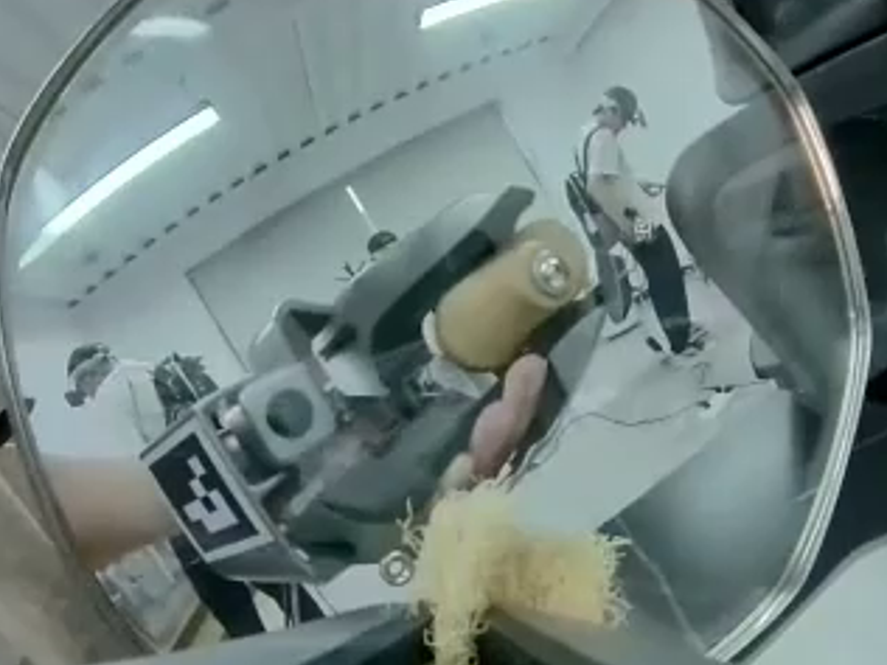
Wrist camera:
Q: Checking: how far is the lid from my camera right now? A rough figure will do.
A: Around 3.9 m.
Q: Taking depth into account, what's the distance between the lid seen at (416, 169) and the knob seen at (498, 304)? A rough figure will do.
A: Approximately 4.4 m.
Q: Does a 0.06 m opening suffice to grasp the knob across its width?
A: Yes.
